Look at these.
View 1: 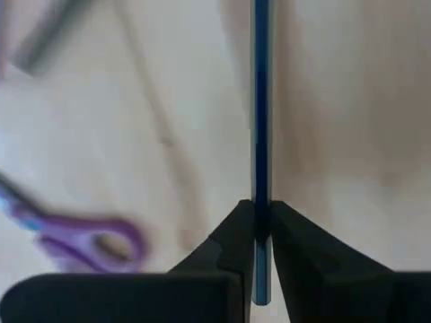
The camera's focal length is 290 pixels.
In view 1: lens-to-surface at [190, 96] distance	134 millimeters
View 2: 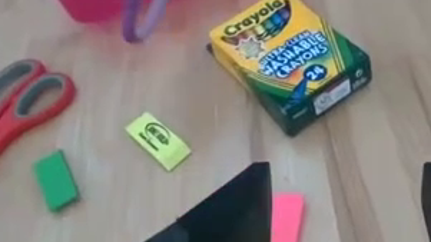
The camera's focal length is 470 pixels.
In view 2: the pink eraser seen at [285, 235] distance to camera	261 millimeters
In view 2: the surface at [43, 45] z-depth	433 millimeters
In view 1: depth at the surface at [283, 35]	109 millimeters
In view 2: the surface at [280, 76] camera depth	305 millimeters
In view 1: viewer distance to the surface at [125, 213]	176 millimeters
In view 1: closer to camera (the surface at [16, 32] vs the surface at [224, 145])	the surface at [224, 145]
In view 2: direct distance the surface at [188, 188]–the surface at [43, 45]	212 millimeters
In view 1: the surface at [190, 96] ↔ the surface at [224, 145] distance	27 millimeters
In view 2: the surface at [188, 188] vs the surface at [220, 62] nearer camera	the surface at [188, 188]
